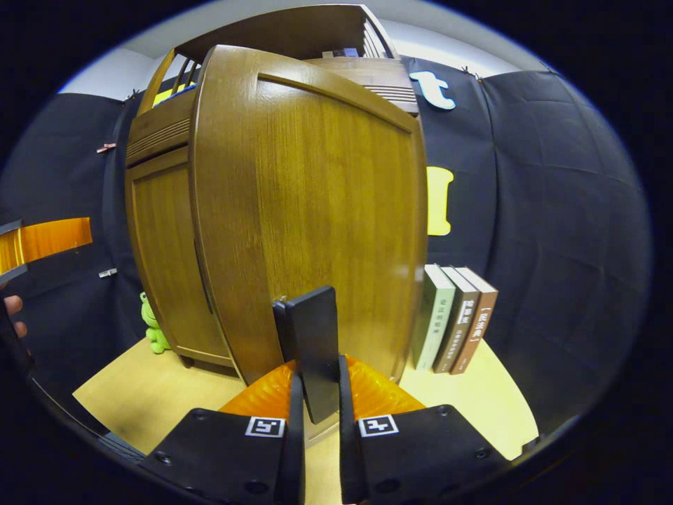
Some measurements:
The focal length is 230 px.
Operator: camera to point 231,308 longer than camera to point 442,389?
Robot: No.
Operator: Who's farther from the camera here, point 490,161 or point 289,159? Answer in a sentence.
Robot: Out of point 490,161 and point 289,159, the one further from the camera is point 490,161.
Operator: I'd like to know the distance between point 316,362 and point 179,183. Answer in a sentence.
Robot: Point 179,183 lies at a distance from point 316,362 of about 38 centimetres.
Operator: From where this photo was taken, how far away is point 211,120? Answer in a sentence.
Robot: The range from the camera to point 211,120 is 8 centimetres.
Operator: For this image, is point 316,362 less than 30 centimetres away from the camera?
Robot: Yes.
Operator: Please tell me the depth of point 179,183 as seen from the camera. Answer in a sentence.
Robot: Relative to the camera, point 179,183 sits at a depth of 30 centimetres.
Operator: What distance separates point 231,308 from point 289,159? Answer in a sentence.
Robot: The estimated distance from point 289,159 to point 231,308 is 10 centimetres.
